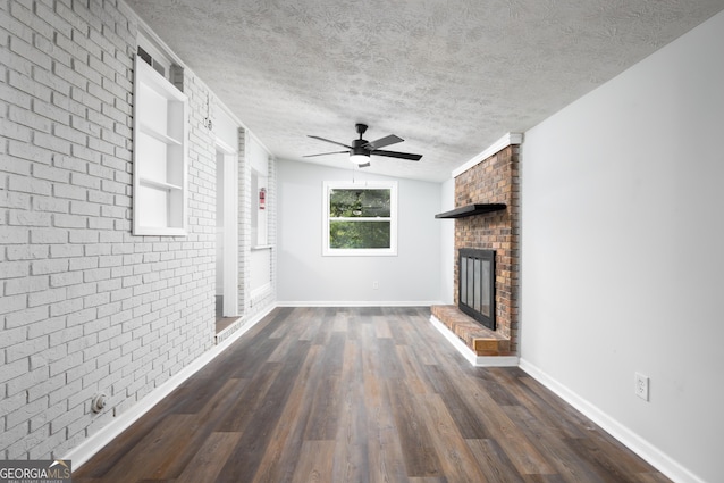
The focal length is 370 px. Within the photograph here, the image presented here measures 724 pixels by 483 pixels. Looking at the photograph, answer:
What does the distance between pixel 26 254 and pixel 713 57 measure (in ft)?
10.5

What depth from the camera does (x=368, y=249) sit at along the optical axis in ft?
22.0

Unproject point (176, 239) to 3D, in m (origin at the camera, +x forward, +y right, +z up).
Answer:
(2.96, -1.47, 0.02)

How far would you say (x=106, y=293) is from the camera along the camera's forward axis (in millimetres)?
2152

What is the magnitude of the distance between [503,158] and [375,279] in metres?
3.47

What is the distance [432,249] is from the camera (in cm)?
668

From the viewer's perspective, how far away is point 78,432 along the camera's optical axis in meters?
1.95

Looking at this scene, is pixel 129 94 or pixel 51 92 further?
pixel 129 94

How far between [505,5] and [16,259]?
8.13 feet

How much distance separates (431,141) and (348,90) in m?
1.39

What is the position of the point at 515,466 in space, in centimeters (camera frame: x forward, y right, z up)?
(195, 80, -117)

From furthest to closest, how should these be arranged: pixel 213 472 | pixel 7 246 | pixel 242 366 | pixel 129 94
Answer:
pixel 242 366, pixel 129 94, pixel 213 472, pixel 7 246

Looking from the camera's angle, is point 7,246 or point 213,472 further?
point 213,472

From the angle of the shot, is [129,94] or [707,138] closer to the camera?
[707,138]

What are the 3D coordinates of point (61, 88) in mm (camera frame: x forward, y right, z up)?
(1819, -1463, 747)

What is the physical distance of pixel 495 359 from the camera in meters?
3.54

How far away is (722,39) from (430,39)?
1346 mm

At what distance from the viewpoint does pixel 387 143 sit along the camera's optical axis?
12.1 feet

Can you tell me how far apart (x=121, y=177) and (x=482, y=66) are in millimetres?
2376

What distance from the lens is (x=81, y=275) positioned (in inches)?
77.0

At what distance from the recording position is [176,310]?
2.96 m

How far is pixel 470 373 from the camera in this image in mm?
3359

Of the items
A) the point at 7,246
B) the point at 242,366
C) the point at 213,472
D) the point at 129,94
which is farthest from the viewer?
the point at 242,366
